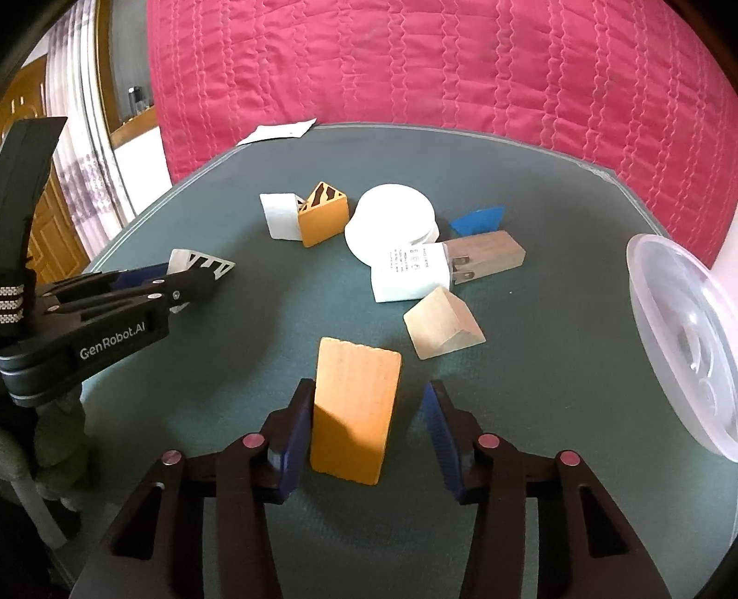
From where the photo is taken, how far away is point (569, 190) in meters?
0.29

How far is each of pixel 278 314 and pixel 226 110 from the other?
2.220 feet

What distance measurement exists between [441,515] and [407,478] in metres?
0.02

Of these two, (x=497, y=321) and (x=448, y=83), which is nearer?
(x=497, y=321)

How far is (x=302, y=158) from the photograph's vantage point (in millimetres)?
357

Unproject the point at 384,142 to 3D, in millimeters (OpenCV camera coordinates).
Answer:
(24, -239, 388)

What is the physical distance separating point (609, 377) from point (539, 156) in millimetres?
408

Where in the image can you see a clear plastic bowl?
(683,341)

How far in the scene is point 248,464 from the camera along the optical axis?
62 millimetres

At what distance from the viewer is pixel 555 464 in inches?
2.39

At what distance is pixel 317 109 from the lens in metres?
0.50

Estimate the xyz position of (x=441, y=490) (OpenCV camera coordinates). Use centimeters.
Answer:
(3.0, 7.8, 9.6)

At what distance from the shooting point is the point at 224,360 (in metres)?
0.14

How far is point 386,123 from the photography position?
487mm

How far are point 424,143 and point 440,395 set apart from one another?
1.303ft

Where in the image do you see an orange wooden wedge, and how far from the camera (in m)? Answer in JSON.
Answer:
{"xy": [353, 415], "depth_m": 0.097}

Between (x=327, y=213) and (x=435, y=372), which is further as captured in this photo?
(x=327, y=213)

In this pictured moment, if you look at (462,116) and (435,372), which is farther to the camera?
(462,116)

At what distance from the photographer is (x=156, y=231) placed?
0.26 m
